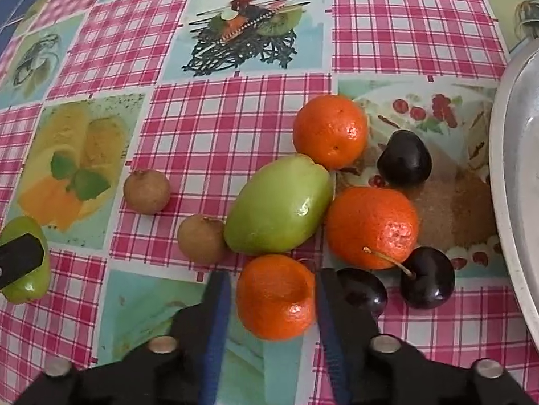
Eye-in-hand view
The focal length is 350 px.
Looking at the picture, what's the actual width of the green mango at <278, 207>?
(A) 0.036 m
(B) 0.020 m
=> (A) 0.036 m
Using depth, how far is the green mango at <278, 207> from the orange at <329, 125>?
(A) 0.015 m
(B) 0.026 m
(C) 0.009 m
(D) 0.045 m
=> (D) 0.045 m
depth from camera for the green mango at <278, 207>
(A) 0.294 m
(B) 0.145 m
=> (B) 0.145 m
